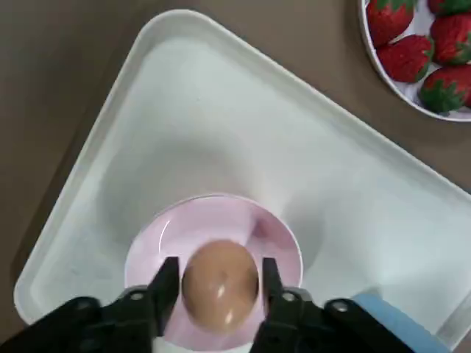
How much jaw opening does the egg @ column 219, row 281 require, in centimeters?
3.8 centimeters wide.

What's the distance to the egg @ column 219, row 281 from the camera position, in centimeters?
13.4 centimeters or so.

